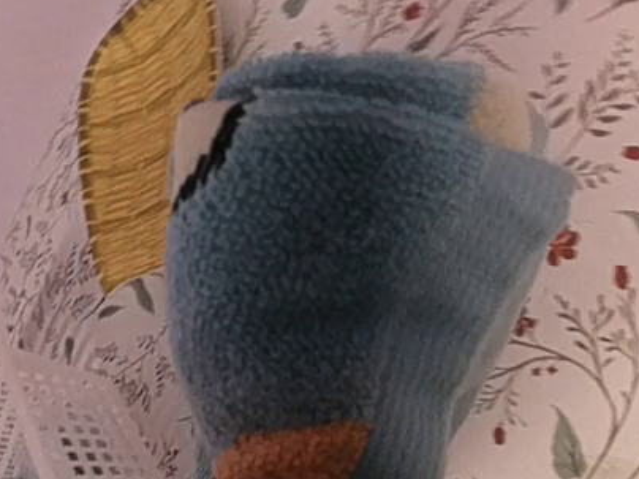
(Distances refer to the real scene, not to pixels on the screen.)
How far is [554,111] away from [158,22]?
0.955 ft

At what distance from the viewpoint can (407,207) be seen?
6.2 cm

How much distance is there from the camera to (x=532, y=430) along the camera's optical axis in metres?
0.203

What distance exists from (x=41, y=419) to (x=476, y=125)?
0.994 ft

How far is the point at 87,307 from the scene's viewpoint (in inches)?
16.54

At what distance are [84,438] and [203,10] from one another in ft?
0.924

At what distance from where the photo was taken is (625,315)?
0.185 m

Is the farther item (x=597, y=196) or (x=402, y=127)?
(x=597, y=196)

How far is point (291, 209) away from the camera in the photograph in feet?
0.200

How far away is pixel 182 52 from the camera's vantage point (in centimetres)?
35.9

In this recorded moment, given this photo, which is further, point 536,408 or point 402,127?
point 536,408

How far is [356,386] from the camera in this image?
6.2 cm

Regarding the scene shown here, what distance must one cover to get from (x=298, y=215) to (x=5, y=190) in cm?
57.5

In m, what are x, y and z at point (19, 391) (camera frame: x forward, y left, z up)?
(0.279, 0.177, -0.093)

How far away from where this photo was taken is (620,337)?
186 mm

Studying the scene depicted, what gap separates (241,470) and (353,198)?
0.037 m

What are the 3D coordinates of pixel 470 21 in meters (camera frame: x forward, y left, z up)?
(0.237, -0.073, 0.104)

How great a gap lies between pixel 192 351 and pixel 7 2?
464 mm

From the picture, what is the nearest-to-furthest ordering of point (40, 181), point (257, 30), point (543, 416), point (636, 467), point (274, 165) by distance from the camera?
point (274, 165) → point (636, 467) → point (543, 416) → point (257, 30) → point (40, 181)

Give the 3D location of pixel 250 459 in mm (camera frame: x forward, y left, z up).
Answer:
(64, 8, -28)

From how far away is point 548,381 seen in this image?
0.661 feet

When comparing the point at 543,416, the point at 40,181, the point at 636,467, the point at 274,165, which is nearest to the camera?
the point at 274,165

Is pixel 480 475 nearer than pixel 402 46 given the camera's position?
Yes
